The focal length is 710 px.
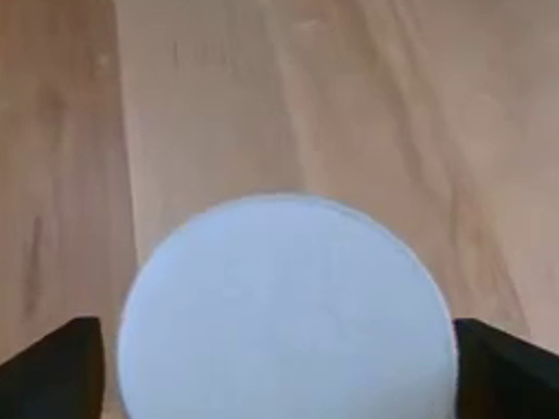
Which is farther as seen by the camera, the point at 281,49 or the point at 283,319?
the point at 281,49

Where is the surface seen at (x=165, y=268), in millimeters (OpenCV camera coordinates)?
(-16, 8, 95)

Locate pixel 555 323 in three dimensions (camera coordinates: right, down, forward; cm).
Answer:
(6.3, 2.6, 16.9)

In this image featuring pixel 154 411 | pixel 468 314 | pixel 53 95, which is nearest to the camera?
pixel 154 411

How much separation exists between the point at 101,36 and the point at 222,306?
132mm

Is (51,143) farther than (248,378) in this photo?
Yes

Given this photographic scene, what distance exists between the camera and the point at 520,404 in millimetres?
87

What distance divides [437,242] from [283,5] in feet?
0.279

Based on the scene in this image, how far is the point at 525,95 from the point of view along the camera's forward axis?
202 mm

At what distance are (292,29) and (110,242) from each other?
8.4 cm

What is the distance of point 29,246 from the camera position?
16.7 cm

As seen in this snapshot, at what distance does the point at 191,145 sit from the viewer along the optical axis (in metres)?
0.185

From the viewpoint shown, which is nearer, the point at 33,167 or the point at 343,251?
the point at 343,251

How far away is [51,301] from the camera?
0.160 metres

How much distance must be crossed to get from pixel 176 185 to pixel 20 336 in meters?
0.053

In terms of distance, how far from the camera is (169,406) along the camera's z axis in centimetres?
8.6

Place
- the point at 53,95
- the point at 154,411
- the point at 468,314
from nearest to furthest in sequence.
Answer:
the point at 154,411, the point at 468,314, the point at 53,95

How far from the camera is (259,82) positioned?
19.7 centimetres

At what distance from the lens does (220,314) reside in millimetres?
92

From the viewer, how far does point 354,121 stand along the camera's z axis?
0.193m

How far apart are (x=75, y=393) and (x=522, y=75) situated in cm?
16.2

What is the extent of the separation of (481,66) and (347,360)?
138 mm

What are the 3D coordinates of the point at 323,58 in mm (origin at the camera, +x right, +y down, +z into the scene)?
(12, -42, 204)
